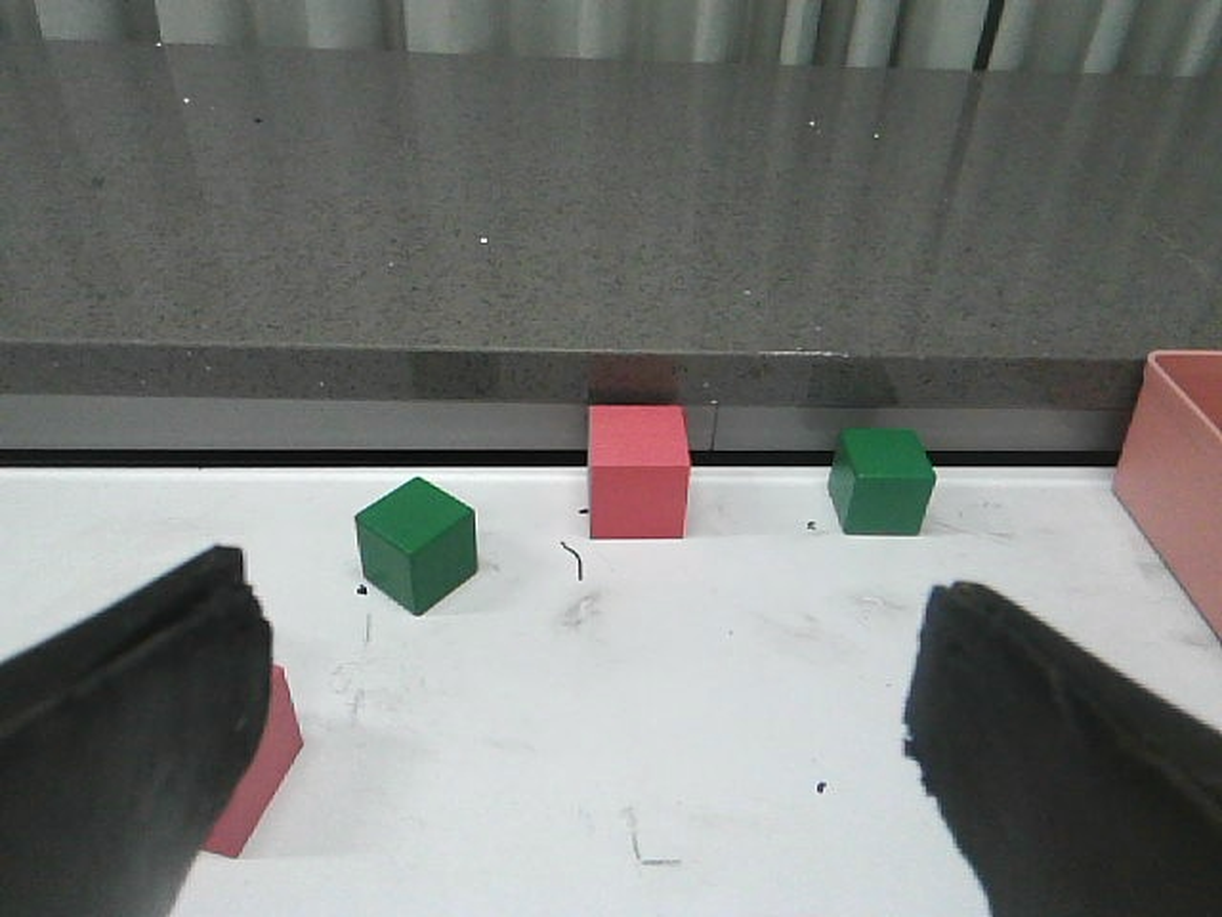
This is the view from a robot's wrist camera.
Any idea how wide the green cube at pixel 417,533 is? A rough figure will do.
approx. 7 centimeters

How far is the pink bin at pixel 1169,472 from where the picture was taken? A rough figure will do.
approx. 57 centimeters

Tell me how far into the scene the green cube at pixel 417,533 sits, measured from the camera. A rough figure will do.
approx. 51 centimeters

